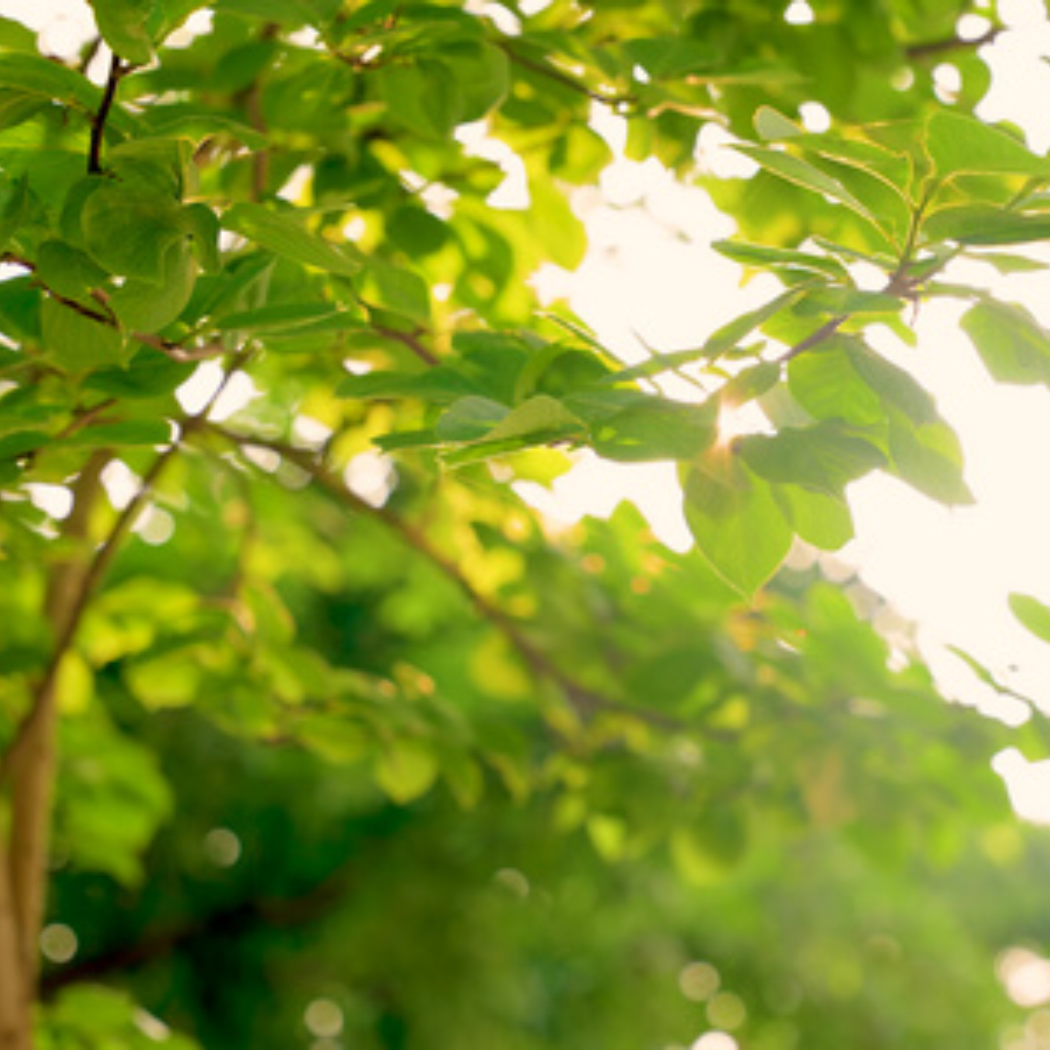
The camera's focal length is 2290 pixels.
| depth reading for the tree branch seen at 40,729 | 4.7 feet |
| spatial distance pixel 869,698 to the tree branch seen at 40,729 | 1.8 feet |
| pixel 869,698 distance from viewpoint | 5.2 feet |
| pixel 866,691 distance to camera | 5.1 feet |
| closer one (pixel 533,603, pixel 750,544) | pixel 750,544 |
| Euclidean distance pixel 533,603 to pixel 750,544 | 3.0 feet |
